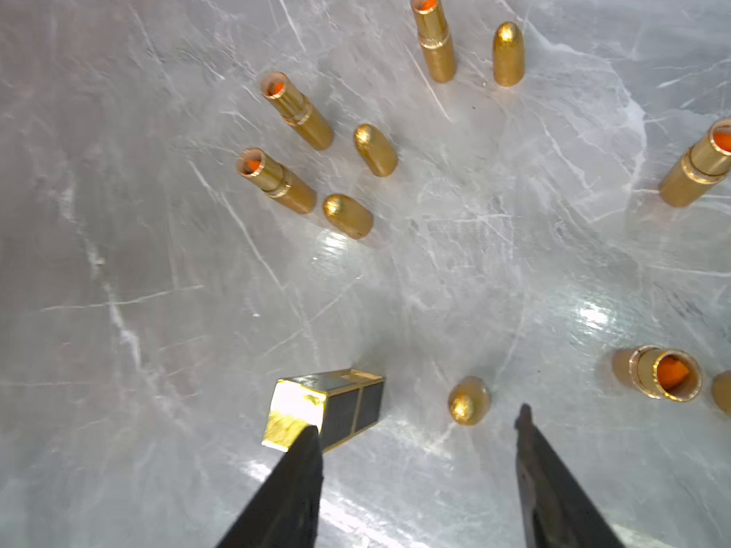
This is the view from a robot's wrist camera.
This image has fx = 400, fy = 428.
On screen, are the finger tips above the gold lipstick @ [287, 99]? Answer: no
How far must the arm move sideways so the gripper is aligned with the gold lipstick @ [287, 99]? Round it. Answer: 3 in left
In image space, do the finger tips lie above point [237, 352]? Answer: no
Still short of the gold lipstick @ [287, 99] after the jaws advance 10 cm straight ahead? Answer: yes
